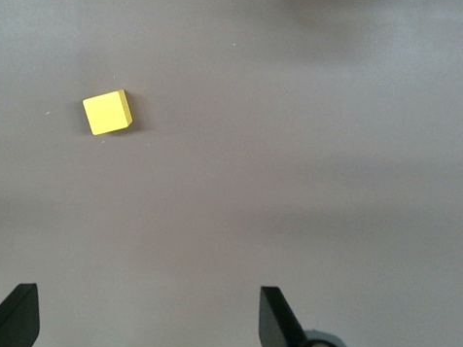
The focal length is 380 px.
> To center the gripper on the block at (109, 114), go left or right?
To line up with the block at (109, 114), the gripper must shift left.
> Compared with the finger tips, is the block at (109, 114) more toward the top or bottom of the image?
The block at (109, 114) is closer to the top edge than the finger tips.
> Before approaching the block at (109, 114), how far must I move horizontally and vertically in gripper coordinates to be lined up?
Aligning the claw with the block at (109, 114) in the gripper's own frame takes 7.5 cm to the left and 8.0 cm up.
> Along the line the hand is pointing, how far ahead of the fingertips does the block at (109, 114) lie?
The approach depth from the fingertips to the block at (109, 114) is about 34.4 cm.
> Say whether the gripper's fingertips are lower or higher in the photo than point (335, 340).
The gripper's fingertips are higher in the photo.
